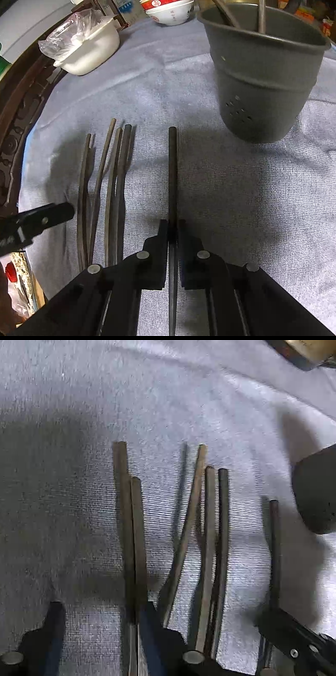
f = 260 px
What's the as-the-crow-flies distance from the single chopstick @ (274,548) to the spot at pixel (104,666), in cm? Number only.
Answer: 14.6
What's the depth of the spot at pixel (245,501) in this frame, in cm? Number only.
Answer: 18.9
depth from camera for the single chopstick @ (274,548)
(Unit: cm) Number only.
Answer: 19.0
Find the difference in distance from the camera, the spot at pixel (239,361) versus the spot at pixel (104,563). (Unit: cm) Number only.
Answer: 10.9
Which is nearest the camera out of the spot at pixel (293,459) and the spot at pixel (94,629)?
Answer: spot at pixel (94,629)
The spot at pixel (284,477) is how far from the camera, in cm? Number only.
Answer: 21.8
